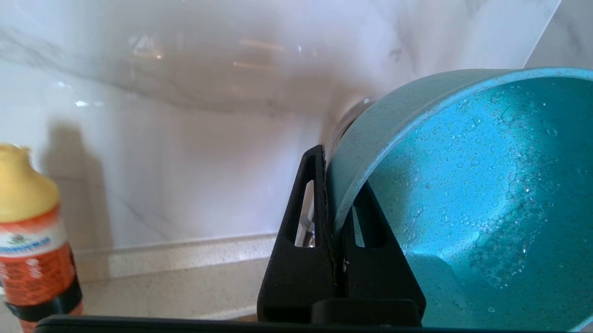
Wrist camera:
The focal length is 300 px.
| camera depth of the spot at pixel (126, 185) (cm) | 38 |
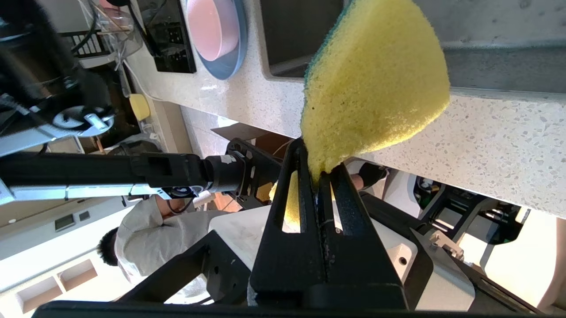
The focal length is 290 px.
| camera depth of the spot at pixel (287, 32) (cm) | 51 |
